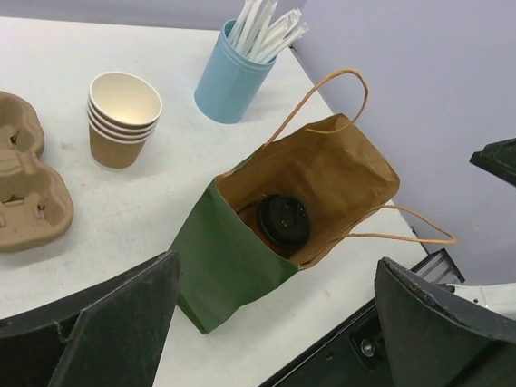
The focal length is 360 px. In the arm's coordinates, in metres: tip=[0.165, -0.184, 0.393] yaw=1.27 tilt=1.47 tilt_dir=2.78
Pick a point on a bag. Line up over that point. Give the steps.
Bag: at (227, 272)
Spot straight below the gripper: (126, 380)
Offset right in the image ≈ 0.046 m
Offset up in the image ≈ 0.083 m
Image right, in the arm's axes = (cos(yaw), sin(yaw)) = (cos(1.27), sin(1.27)) = (0.296, 0.955)
Image up, in the arm's axes = (-sin(yaw), cos(yaw)) = (-0.955, 0.296)
Move = offset right × image right + offset up × image up = 0.046 × (0.296, 0.955) + 0.083 × (-0.955, 0.296) = (-0.066, 0.068) m
Target = tip + move = (0.165, -0.184) + (-0.066, 0.068) = (0.099, -0.116) m
Distance to move = √((-0.066)² + 0.068²) = 0.095 m
Lined up before moving (within 0.02 m)? 0.095 ≥ 0.02, so no
